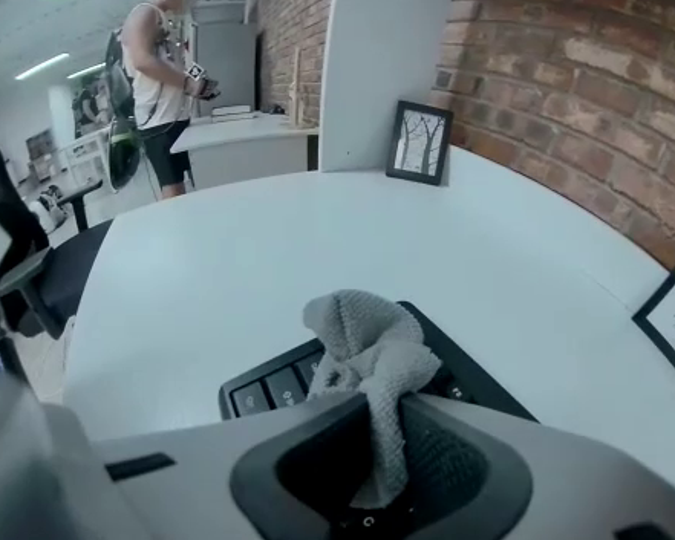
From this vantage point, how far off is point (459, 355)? around 126 mm
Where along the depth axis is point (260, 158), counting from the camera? around 887 mm
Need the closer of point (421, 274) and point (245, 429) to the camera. point (245, 429)
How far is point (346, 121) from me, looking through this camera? around 394 mm
